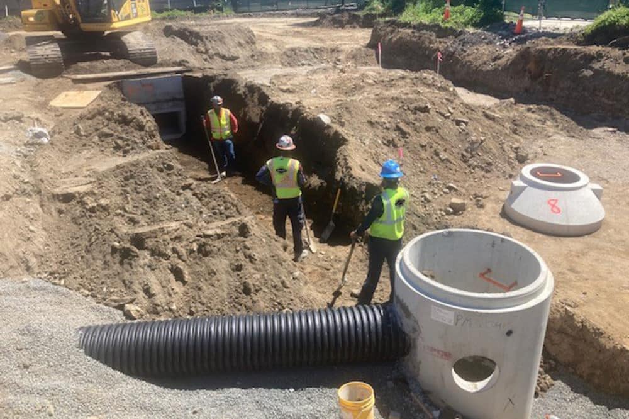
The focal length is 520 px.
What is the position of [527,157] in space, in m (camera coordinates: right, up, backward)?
(4.73, 1.15, -11.60)

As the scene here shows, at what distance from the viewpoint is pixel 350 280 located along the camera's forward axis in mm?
7926

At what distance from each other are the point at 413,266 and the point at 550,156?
7740mm

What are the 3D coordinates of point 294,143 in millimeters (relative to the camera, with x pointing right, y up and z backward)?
(-456, 1480, -11633)

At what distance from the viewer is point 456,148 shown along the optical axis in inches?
441

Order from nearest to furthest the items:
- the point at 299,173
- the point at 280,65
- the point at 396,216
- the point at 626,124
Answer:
the point at 396,216 → the point at 299,173 → the point at 626,124 → the point at 280,65

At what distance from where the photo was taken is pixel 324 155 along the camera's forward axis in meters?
10.7

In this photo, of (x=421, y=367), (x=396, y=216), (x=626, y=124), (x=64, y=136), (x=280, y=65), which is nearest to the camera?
(x=421, y=367)

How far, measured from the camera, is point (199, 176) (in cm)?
1294

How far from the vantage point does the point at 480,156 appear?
1120 cm

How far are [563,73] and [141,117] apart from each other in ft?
37.7

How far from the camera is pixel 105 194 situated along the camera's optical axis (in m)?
8.38

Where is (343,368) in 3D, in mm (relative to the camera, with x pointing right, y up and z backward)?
(332, -1800, -5914)

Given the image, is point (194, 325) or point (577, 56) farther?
point (577, 56)

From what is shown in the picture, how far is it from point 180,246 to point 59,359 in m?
2.48

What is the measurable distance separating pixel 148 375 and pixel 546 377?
14.9 ft

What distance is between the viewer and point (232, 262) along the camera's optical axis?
7090 millimetres

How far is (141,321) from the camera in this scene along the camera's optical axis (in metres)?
6.09

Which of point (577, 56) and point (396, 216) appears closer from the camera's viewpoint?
point (396, 216)

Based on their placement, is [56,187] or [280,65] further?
[280,65]

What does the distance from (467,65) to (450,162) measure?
838 centimetres

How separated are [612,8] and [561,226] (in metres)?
11.7

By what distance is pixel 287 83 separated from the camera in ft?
50.5
